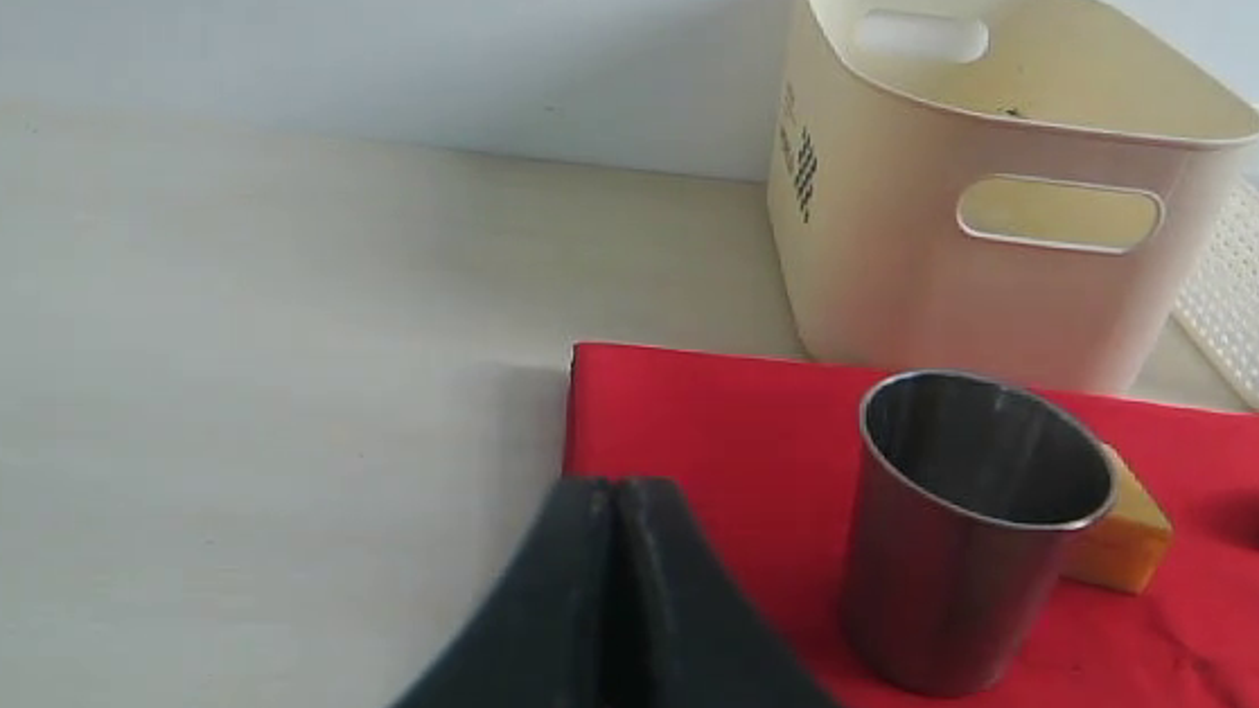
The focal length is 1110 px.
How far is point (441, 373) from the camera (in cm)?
49.5
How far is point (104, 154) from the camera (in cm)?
64.4
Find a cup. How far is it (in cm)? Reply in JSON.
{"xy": [971, 531], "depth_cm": 31.1}
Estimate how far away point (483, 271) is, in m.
0.575
